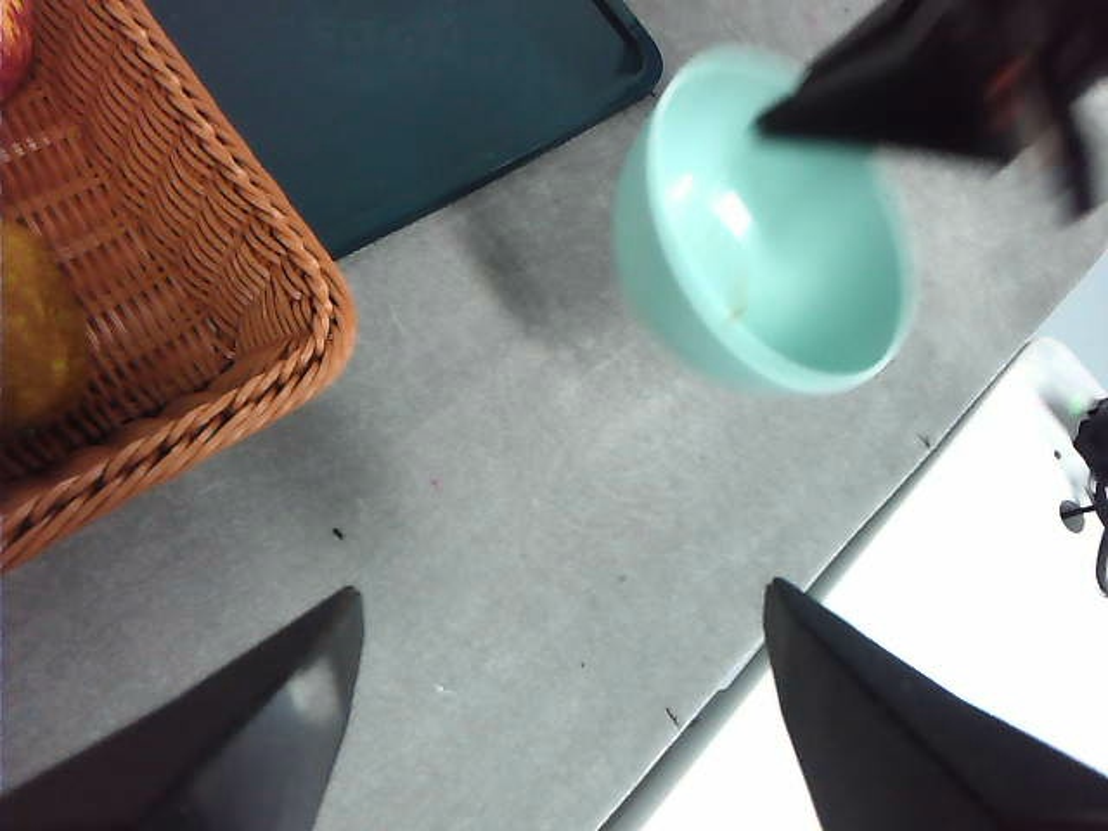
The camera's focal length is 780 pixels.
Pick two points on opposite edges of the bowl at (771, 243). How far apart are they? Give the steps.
True span ≈ 12.2 cm
Edge pixels: (651, 111), (869, 378)
Apparent span = sqrt((869 - 651)^2 + (378 - 111)^2) = 345 px
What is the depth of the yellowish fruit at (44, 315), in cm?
25.7
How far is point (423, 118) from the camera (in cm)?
37.8
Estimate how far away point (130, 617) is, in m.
0.272
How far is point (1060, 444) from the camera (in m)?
0.476
